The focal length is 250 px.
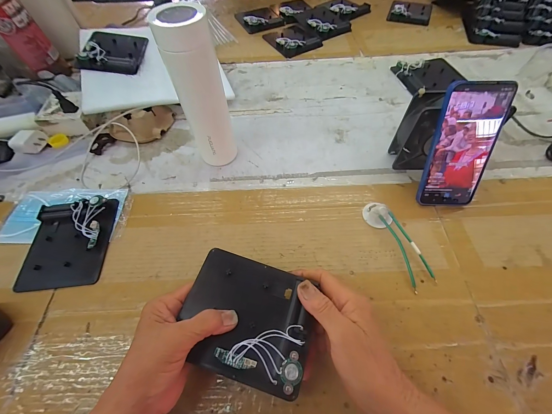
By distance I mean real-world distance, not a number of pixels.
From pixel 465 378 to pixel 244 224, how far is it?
31.1 cm

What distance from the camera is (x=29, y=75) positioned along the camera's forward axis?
553 mm

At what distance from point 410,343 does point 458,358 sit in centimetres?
5.0

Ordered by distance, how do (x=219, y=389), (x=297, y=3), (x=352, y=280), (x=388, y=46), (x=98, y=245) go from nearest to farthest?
(x=219, y=389) < (x=352, y=280) < (x=98, y=245) < (x=388, y=46) < (x=297, y=3)

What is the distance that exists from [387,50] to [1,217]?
2.812 feet

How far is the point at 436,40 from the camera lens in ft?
2.09

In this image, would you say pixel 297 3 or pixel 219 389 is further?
pixel 297 3

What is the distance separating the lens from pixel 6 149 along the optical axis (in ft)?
1.55

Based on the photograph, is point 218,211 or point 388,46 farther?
point 388,46

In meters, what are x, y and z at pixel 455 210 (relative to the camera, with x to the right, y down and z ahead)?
(0.269, 0.005, 0.371)

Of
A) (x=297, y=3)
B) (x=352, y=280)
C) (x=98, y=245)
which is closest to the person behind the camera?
(x=352, y=280)

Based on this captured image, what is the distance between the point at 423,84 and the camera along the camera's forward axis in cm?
53.7

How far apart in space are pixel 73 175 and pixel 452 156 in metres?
0.61

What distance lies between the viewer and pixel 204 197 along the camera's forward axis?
0.40 metres

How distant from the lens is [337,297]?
0.25m

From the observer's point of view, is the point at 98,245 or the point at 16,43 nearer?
the point at 98,245

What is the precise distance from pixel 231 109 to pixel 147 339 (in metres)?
0.44

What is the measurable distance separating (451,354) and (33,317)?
19.67 inches

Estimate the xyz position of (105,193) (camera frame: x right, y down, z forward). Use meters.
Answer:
(-0.274, -0.021, 0.400)

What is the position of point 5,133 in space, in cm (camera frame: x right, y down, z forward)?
(-55.8, -15.2, 51.2)

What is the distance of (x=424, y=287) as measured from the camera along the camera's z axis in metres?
0.31

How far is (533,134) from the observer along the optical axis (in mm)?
454

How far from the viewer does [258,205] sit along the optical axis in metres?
0.39
